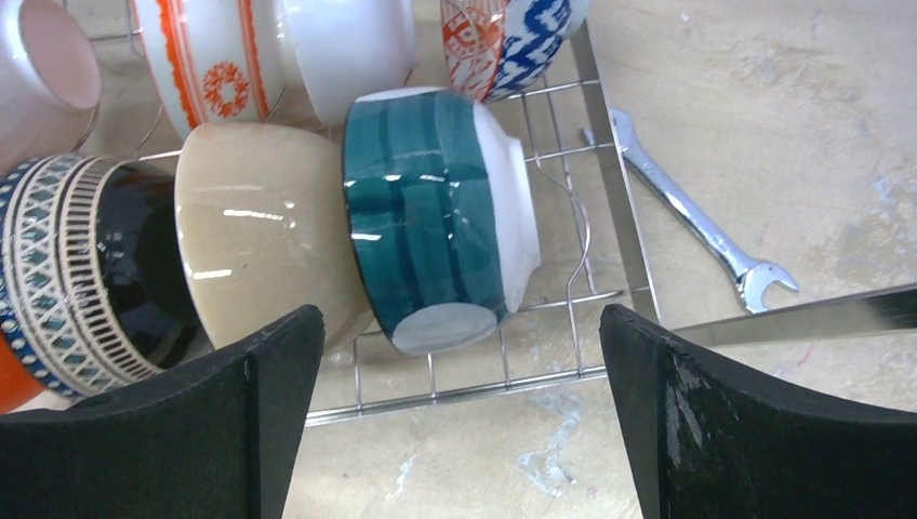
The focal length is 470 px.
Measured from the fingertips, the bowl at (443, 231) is 29 mm away.
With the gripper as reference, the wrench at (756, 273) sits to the right.
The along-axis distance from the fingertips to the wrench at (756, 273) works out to 95 mm.
